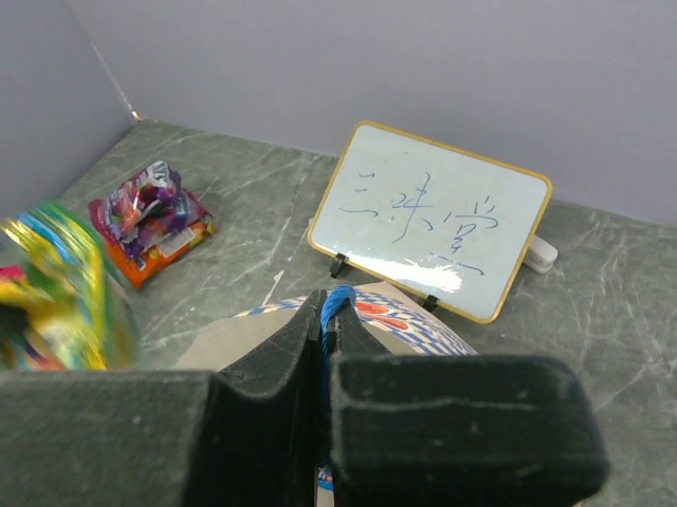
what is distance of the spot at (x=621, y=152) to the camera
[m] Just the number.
0.589

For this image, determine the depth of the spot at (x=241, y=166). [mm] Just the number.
809

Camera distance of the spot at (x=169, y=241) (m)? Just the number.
0.666

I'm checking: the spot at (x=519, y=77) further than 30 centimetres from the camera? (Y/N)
Y

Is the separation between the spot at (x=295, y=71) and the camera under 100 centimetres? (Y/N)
Y

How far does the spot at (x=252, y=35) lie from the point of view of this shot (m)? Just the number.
0.674

